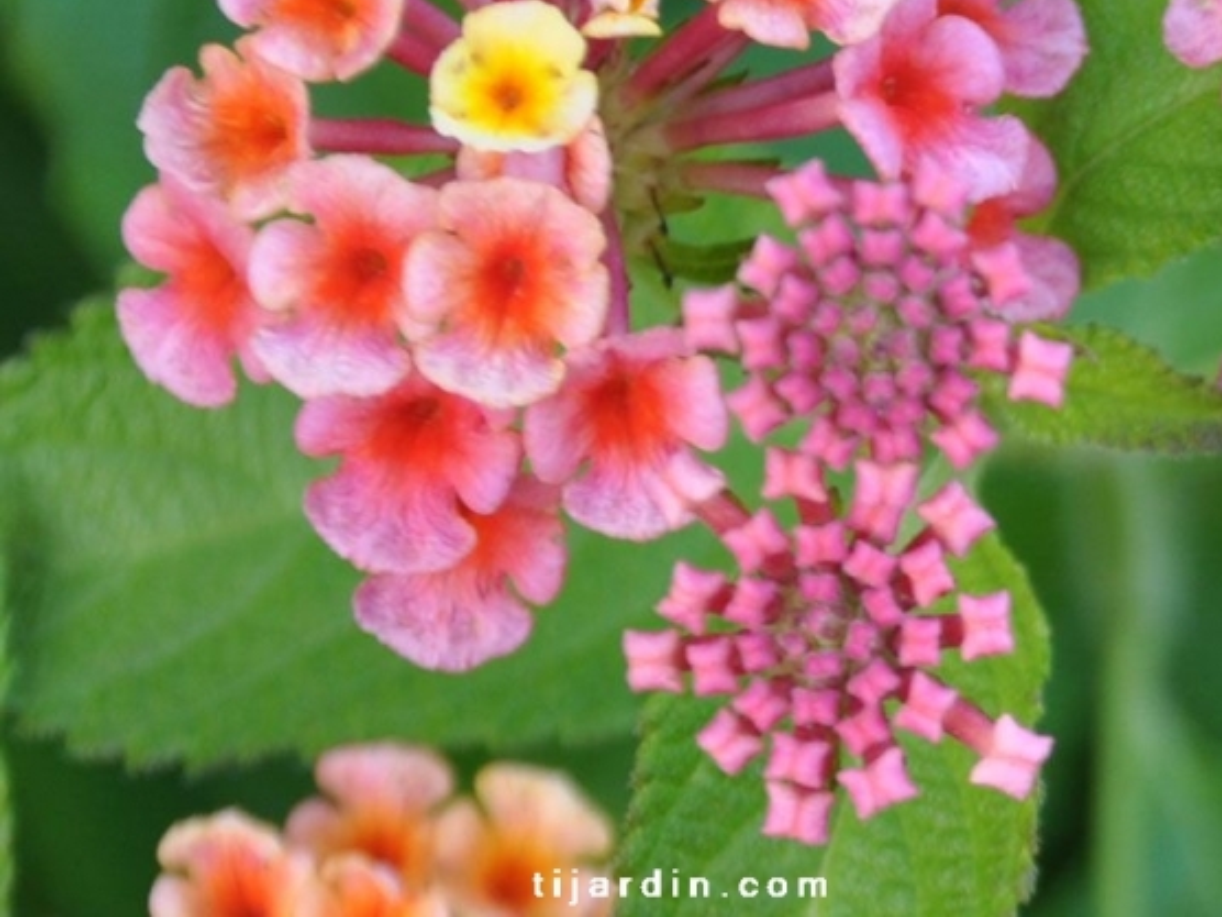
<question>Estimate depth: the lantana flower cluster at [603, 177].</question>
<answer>12.6 cm</answer>
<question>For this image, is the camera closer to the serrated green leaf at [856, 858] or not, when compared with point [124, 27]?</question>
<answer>yes</answer>
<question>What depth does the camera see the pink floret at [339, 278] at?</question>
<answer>12.8 cm</answer>
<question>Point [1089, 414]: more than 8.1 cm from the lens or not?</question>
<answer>yes</answer>
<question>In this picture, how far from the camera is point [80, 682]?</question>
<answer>14.8 cm</answer>
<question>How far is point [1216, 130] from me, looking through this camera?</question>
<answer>13.8 cm</answer>
